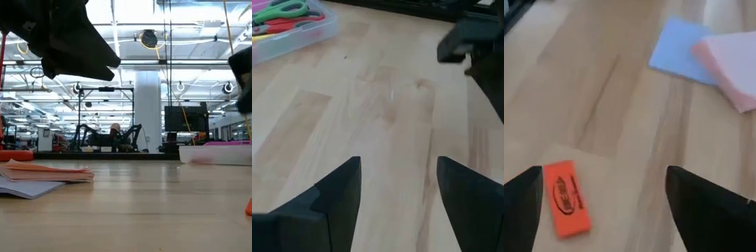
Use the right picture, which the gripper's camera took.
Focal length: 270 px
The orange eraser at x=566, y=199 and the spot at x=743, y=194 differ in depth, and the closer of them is the orange eraser at x=566, y=199.
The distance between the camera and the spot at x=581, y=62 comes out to 24.2 cm.
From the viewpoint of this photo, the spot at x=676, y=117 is 22.0 cm away.
